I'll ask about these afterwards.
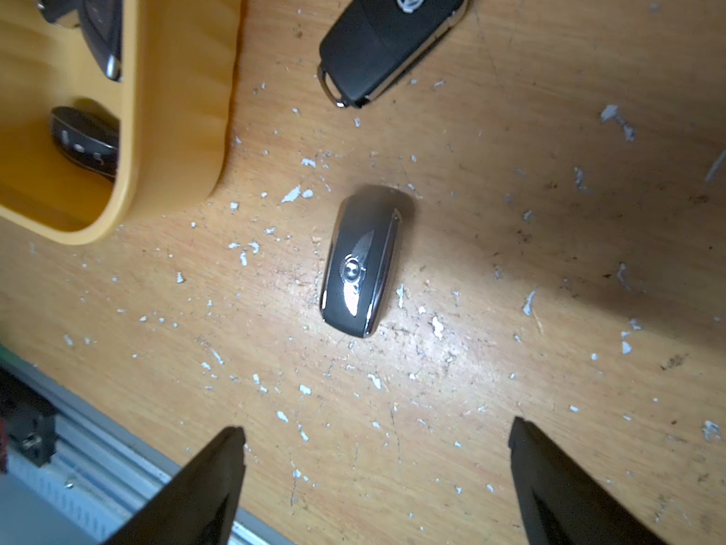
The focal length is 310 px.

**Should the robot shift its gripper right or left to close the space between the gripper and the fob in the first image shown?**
left

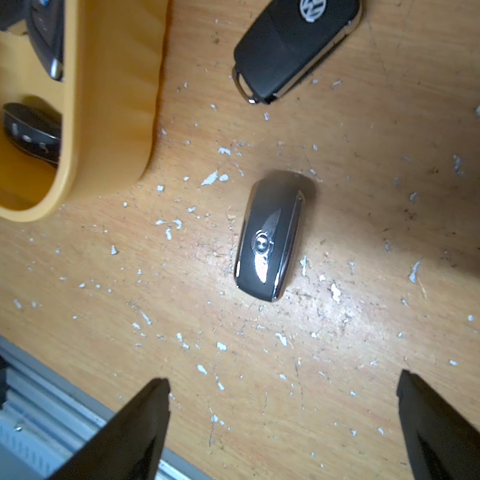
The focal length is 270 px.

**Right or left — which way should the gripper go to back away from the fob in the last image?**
right

